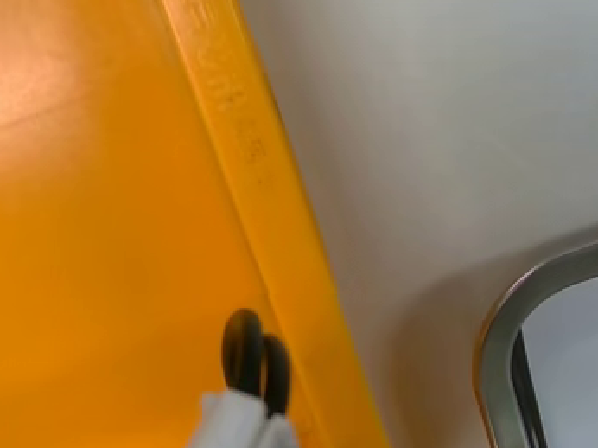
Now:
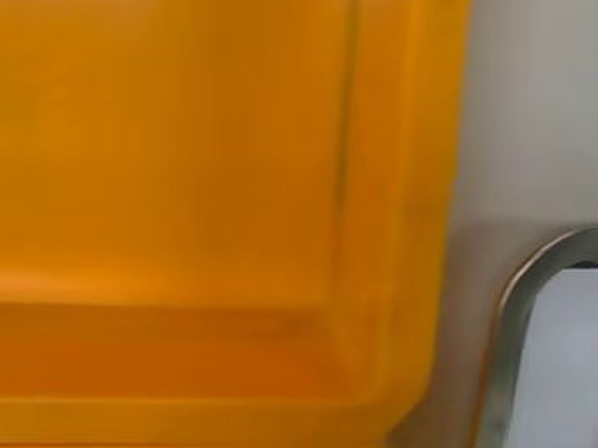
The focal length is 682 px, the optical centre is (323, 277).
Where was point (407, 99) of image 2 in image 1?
[263, 259]
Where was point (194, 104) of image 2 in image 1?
[105, 288]
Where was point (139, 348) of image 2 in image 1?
out of view
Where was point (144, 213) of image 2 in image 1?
[103, 402]
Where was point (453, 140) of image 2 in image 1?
[330, 278]
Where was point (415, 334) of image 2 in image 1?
out of view
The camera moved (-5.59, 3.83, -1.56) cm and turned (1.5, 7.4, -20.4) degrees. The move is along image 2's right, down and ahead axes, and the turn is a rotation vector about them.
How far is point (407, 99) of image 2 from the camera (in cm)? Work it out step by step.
Same point in image 1: (263, 259)
Lens distortion: small
With the camera's turn undone = (263, 259) rotated by (-1.5, -7.4, 20.4) degrees = (182, 240)
Disparity in x = 182 - 407 = -225 px
Pixels from centre = 182 - 323 = -141 px
Depth = (focal length · move right - pixels from centre · move ahead) / disparity = (682 · (-5.59) - (-141) · (-1.56)) / (-225) = (-3812.38 - 219.96) / (-225) = -4032.34 / (-225) = 17.9 cm
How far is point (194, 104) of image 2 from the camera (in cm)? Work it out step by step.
Same point in image 1: (105, 288)
Lens distortion: small
With the camera's turn undone = (105, 288) rotated by (-1.5, -7.4, 20.4) degrees = (13, 210)
Disparity in x = 13 - 194 = -181 px
Pixels from centre = 13 - 323 = -310 px
Depth = (focal length · move right - pixels from centre · move ahead) / disparity = (682 · (-5.59) - (-310) · (-1.56)) / (-181) = (-3812.38 - 483.6) / (-181) = -4295.98 / (-181) = 23.7 cm
